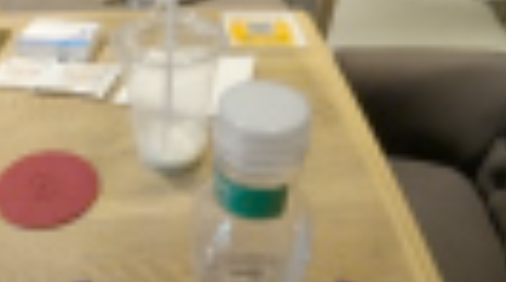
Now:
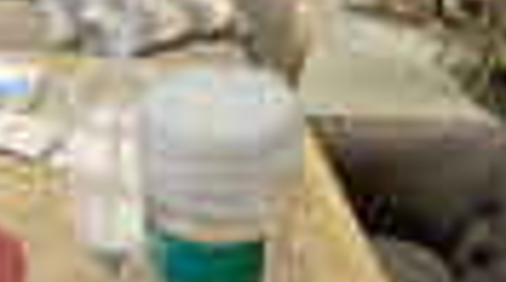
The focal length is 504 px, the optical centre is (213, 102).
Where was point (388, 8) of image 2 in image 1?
out of view
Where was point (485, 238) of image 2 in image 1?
out of view
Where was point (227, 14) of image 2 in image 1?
out of view
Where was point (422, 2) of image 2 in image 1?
out of view
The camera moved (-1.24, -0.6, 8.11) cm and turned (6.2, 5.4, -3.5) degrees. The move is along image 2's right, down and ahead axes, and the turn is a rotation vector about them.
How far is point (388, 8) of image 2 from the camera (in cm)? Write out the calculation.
In image 1: out of view, so can't triangulate
Depth ~ 377.9 cm
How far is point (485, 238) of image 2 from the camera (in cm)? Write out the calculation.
In image 1: out of view, so can't triangulate
Depth ~ 66.0 cm
